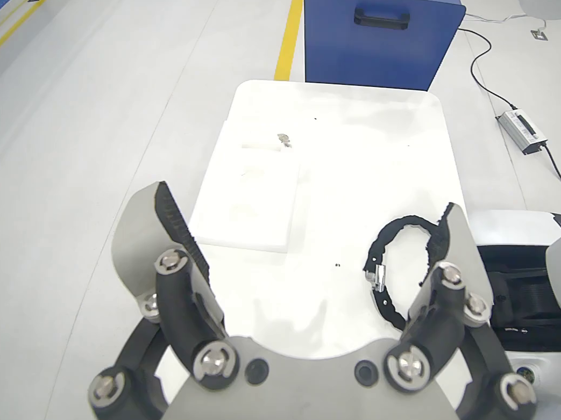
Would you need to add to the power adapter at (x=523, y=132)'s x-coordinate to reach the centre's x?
No

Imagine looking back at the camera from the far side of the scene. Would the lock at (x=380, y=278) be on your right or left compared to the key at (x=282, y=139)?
Left

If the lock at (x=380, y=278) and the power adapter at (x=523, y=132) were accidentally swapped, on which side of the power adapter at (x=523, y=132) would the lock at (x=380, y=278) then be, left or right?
Right

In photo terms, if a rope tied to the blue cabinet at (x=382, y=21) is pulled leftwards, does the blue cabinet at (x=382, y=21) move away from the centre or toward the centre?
Toward the centre

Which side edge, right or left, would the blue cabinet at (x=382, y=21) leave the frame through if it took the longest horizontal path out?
Left

